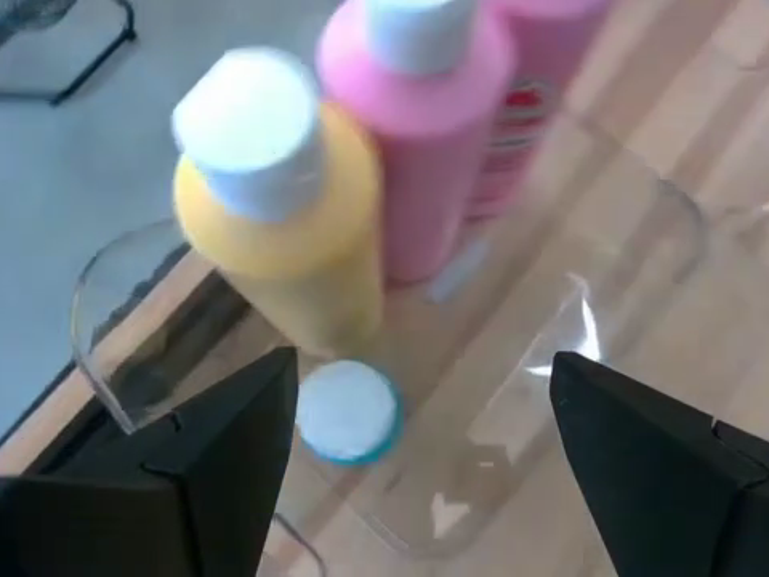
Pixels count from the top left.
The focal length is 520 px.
Is the small bottle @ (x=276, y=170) within reach for the gripper fingertips if they can only go 4 cm in a straight line?
(1) Yes (2) No
Answer: (2) No
To be horizontally centred in the wrist-camera photo, does the white cap @ (x=244, y=114) need to move right or left?
(1) left (2) right
Answer: (2) right
